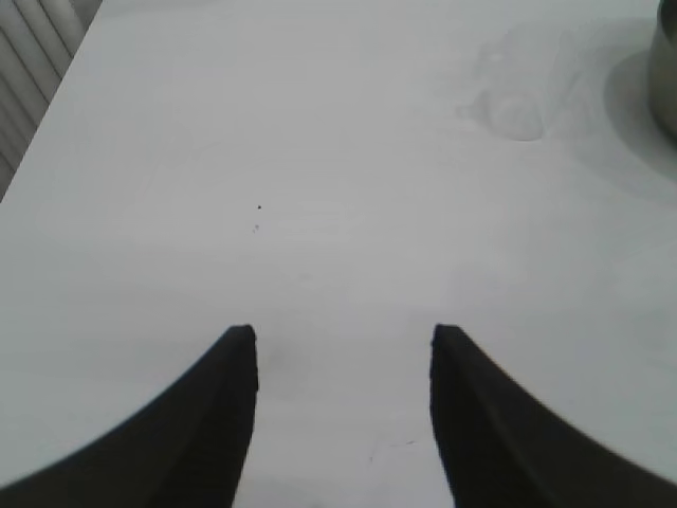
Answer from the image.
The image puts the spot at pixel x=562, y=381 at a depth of 39.0cm.
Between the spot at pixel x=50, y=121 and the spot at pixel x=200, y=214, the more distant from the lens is the spot at pixel x=50, y=121.
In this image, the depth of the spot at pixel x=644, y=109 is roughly 51.9cm.
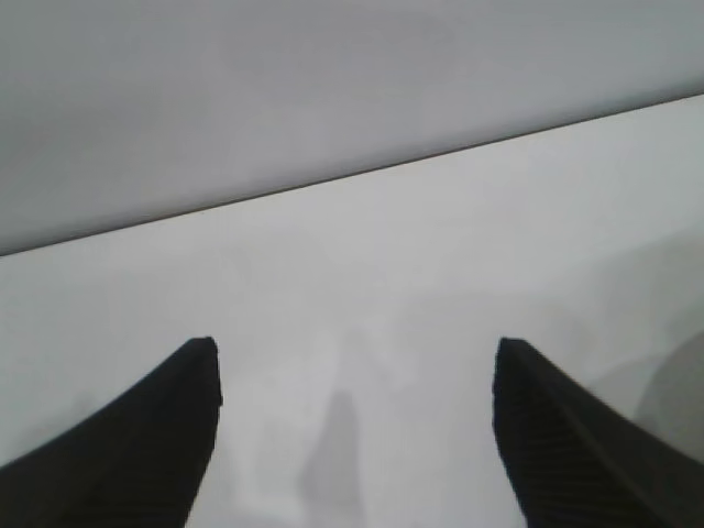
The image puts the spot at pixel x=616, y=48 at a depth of 31.3cm.
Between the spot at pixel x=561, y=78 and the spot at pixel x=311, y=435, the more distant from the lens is the spot at pixel x=561, y=78.
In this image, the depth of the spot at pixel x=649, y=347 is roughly 28.5cm.
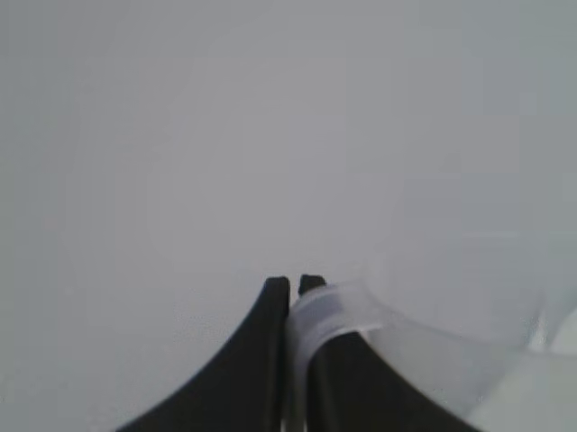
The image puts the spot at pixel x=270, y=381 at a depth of 7.5cm.
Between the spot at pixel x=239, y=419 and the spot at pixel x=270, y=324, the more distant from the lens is the spot at pixel x=270, y=324.
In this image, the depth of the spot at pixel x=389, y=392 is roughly 7.1cm.
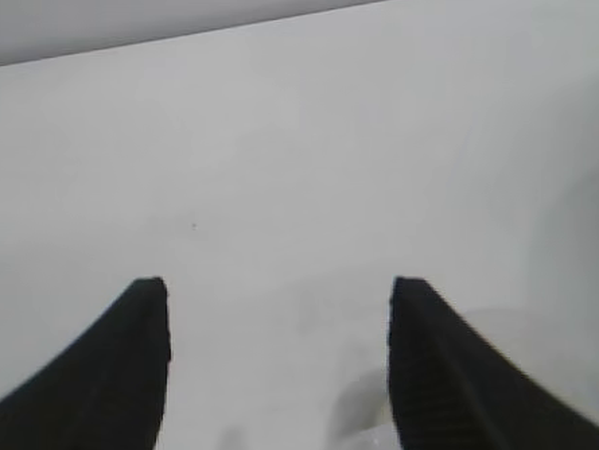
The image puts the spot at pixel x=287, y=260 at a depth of 33.3cm.
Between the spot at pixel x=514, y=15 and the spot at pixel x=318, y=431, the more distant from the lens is the spot at pixel x=514, y=15.
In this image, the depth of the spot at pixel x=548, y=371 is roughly 32.1cm.
